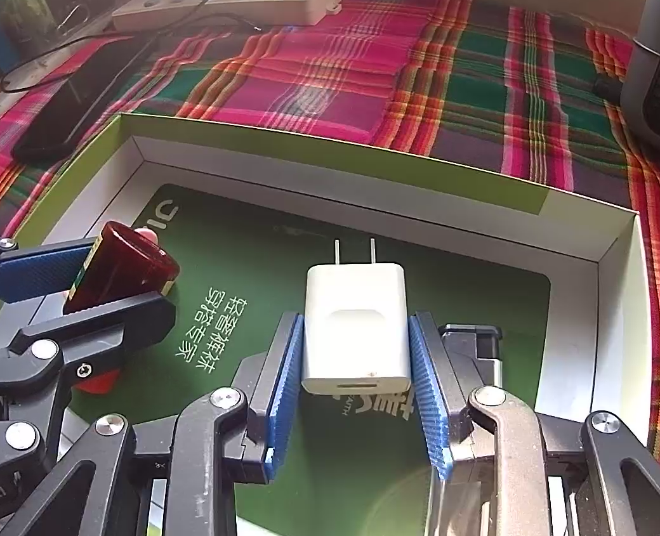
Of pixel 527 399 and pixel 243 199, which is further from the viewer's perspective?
pixel 243 199

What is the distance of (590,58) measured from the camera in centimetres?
23.2

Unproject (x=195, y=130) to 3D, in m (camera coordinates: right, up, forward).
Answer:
(-0.063, 0.061, 0.164)

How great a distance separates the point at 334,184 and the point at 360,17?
0.217 m

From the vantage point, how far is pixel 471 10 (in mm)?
279

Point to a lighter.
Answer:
(473, 345)

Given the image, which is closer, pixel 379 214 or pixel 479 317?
pixel 479 317

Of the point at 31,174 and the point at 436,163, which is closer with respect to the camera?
the point at 436,163

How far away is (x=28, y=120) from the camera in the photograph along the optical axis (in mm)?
263

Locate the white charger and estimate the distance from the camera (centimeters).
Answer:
[356,326], 11.7 centimeters

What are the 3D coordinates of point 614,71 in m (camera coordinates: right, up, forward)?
(0.227, 0.151, 0.221)

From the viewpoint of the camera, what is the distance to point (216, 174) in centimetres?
18.1

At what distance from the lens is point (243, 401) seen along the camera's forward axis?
0.272 ft

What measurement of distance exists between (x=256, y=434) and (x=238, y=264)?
9.1 centimetres

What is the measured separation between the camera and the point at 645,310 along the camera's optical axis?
0.092m

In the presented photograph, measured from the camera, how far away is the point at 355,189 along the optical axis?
6.07 inches

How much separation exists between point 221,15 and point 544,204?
316 millimetres

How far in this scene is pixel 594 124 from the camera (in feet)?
0.622

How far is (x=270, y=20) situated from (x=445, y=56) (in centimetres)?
15.3
